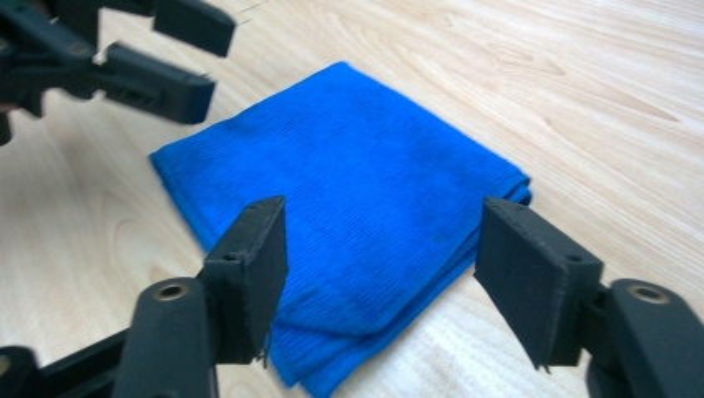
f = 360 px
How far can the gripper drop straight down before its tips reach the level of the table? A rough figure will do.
68 mm
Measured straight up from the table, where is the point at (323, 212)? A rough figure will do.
15 mm
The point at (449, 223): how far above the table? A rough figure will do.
19 mm
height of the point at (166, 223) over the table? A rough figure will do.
0 mm
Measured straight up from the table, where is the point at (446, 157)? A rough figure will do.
23 mm
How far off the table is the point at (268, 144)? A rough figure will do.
20 mm
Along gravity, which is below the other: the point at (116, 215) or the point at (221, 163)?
the point at (116, 215)
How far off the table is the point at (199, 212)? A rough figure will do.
18 mm
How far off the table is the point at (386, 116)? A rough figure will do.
20 mm
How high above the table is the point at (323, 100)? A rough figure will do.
22 mm
